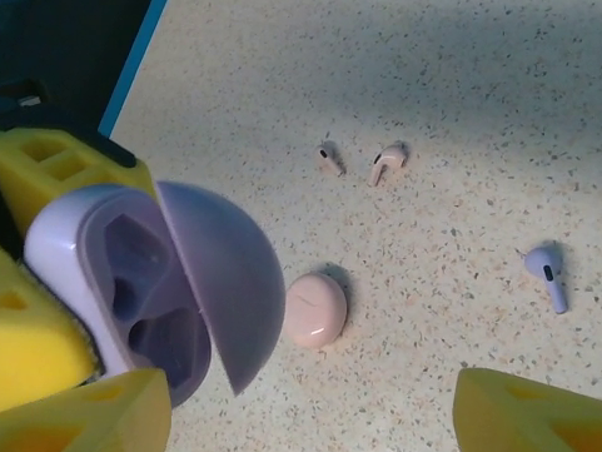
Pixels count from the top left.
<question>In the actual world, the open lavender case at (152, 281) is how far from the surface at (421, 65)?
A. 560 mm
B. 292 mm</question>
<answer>B</answer>
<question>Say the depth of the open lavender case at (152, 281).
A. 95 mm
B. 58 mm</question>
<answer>A</answer>
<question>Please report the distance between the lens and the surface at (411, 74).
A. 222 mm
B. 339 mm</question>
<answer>B</answer>
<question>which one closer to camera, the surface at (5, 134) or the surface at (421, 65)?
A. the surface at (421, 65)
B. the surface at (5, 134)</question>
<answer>B</answer>
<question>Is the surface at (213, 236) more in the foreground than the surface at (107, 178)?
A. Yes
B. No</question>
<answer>A</answer>
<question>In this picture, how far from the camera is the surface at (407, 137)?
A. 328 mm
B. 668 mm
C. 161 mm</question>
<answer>A</answer>
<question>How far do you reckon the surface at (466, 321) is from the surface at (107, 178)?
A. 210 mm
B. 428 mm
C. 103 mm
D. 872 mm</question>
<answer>A</answer>
